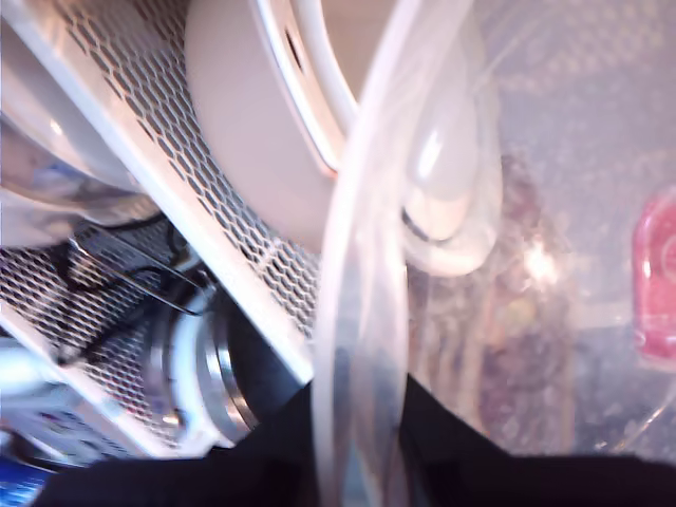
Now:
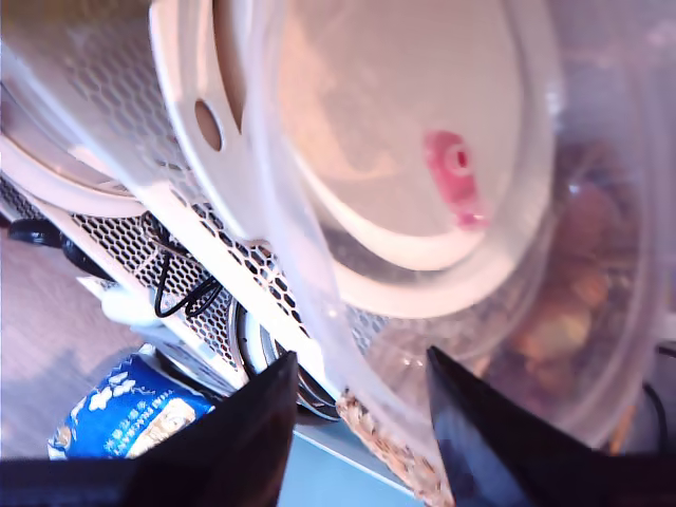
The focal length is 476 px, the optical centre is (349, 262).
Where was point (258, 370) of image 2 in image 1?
[192, 412]
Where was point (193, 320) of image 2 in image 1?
[99, 372]
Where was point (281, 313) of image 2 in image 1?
[273, 305]
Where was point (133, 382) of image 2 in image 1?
out of view
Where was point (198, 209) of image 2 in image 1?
[195, 190]
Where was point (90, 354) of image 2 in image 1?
out of view
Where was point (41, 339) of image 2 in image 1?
out of view
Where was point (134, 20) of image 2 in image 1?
out of view
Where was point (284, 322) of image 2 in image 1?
[275, 316]
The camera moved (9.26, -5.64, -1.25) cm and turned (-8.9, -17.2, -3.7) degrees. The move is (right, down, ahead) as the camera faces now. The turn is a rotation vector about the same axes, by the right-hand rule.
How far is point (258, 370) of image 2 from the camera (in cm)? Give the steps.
In image 1: (192, 412)
Lens distortion: small
With the camera's turn undone = (192, 412) rotated by (8.9, 17.2, 3.7) degrees = (337, 323)
Parallax in x = 337 - 258 = 79 px
Pixels from centre = 337 - 349 = -12 px
Depth = (focal length * move right - pixels from centre * move ahead) / parallax = (476 * 9.26 - (-12) * (-1.25)) / 79 = (4407.76 - 15) / 79 = 4392.76 / 79 = 55.6 cm
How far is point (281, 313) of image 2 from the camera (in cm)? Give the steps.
In image 1: (273, 305)
Lens distortion: small
With the camera's turn undone = (273, 305) rotated by (8.9, 17.2, 3.7) degrees = (417, 230)
Parallax in x = 417 - 281 = 136 px
Pixels from centre = 417 - 349 = 68 px
Depth = (focal length * move right - pixels from centre * move ahead) / parallax = (476 * 9.26 - 68 * (-1.25)) / 136 = (4407.76 - (-85)) / 136 = 4492.76 / 136 = 33.0 cm
